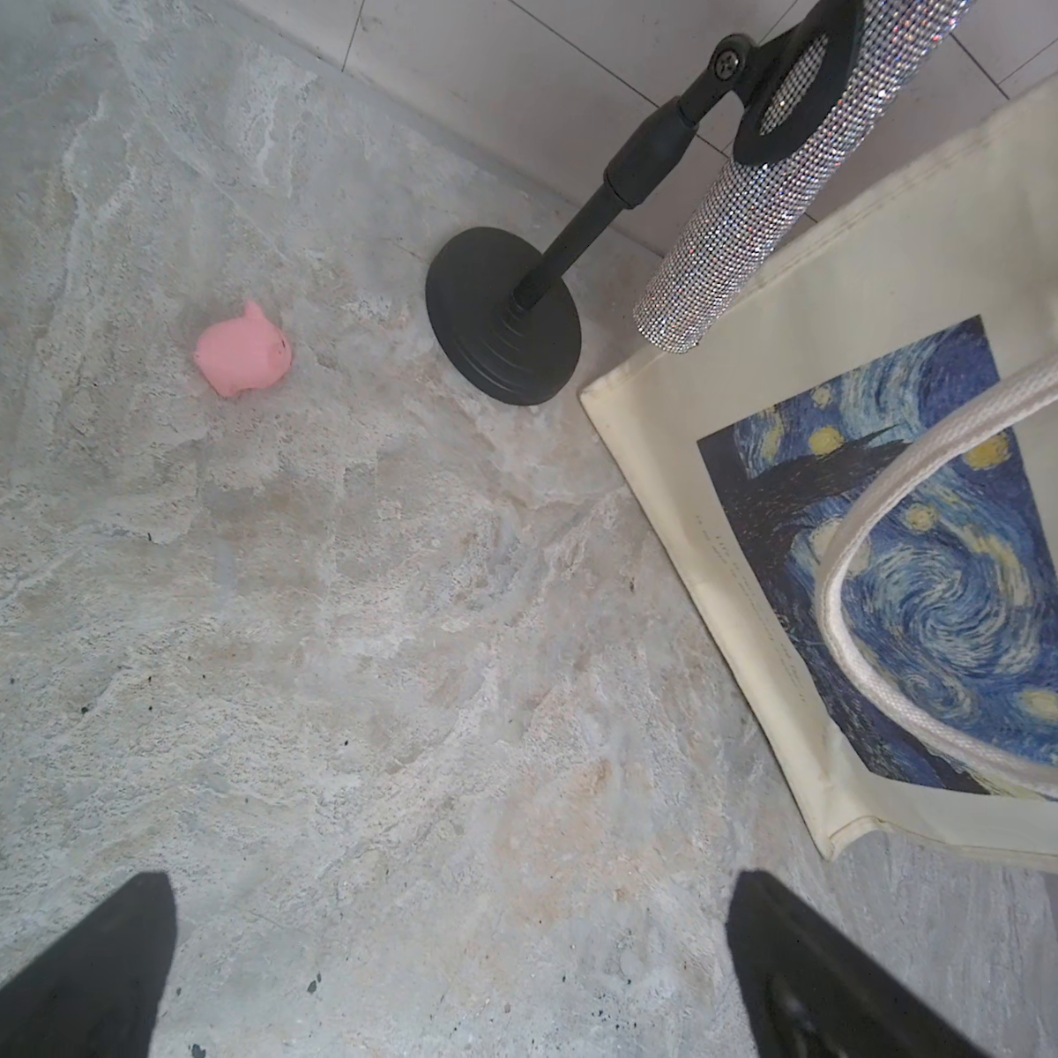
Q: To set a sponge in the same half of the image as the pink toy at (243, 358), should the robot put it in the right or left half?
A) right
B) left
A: B) left
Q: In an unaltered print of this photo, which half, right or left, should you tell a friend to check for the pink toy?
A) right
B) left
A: B) left
